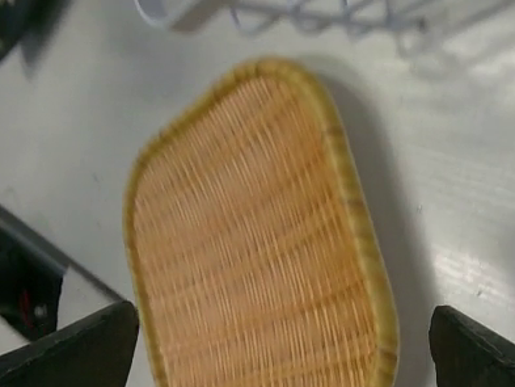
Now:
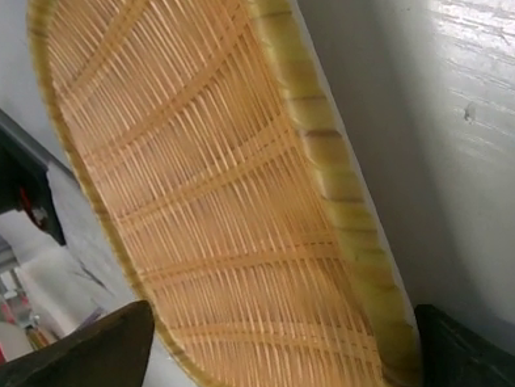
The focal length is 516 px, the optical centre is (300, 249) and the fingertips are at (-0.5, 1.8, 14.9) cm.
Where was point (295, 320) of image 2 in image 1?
[302, 353]
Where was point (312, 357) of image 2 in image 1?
[314, 377]
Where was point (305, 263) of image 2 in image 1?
[321, 303]
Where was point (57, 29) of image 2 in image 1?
[157, 163]
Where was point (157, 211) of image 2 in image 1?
[194, 294]
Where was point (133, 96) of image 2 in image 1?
[202, 209]
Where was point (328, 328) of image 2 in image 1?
[331, 347]
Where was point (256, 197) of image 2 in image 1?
[288, 268]
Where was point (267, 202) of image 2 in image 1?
[298, 268]
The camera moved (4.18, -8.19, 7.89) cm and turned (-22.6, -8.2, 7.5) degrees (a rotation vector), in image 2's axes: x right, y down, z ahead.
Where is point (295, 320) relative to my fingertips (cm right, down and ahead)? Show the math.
Match in image 1: (302, 353)
Lens distortion: small
With the camera's turn undone = (302, 353) rotated by (22.6, 8.2, -7.5) degrees = (377, 141)
Disparity in y = 141 - 320 = -179 px
Pixels from centre = 141 - 249 = -108 px
Depth = (focal length * move down - pixels from centre * move ahead) / disparity = (516 * (-8.19) - (-108) * 7.89) / (-179) = (-4226.04 - (-852.12)) / (-179) = -3373.92 / (-179) = 18.8 cm
Right of the camera = (x - centre x) * depth / focal length = (295 - 300) * 18.8 / 516 = -0.2 cm
Down from the camera = (y - centre y) * depth / focal length = (320 - 249) * 18.8 / 516 = 2.6 cm
From the fingertips = (right, down, depth) - fingertips = (-0.2, 2.6, 18.8) - (-0.5, 1.8, 14.9) = (0.3, 0.8, 3.9) cm
If I closed now, would that point be between the fingertips? no
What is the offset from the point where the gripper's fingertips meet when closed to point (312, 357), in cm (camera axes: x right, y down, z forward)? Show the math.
Match in image 1: (314, 377)
Lens distortion: small
With the camera's turn undone = (314, 377) rotated by (22.6, 8.2, -7.5) degrees = (392, 163)
Disparity in y = 163 - 357 = -194 px
Pixels from centre = 163 - 249 = -86 px
Depth = (focal length * move down - pixels from centre * move ahead) / disparity = (516 * (-8.19) - (-86) * 7.89) / (-194) = (-4226.04 - (-678.54)) / (-194) = -3547.5 / (-194) = 18.3 cm
Right of the camera = (x - centre x) * depth / focal length = (312 - 300) * 18.3 / 516 = 0.4 cm
Down from the camera = (y - centre y) * depth / focal length = (357 - 249) * 18.3 / 516 = 3.8 cm
From the fingertips = (right, down, depth) - fingertips = (0.4, 3.8, 18.3) - (-0.5, 1.8, 14.9) = (0.9, 2.0, 3.4) cm
If I closed now, would that point be between the fingertips? no
